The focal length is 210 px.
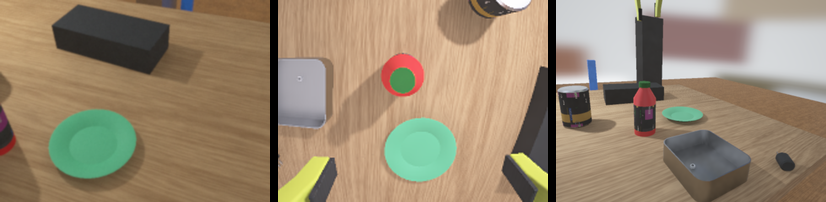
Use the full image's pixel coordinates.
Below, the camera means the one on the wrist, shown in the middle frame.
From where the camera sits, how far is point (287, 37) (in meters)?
0.350

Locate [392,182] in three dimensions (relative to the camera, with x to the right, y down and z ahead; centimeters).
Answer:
(-4.7, 18.6, 44.3)

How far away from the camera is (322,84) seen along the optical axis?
376mm

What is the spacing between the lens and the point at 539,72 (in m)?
0.386

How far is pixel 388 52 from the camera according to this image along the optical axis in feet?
1.221

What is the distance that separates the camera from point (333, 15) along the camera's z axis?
0.348 meters

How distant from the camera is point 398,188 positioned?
0.448 metres

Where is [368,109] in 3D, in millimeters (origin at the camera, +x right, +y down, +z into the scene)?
(-86, 15, 397)

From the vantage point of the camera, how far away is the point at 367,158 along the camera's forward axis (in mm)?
424

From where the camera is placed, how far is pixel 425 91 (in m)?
0.394

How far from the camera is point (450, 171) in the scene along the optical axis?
442 mm
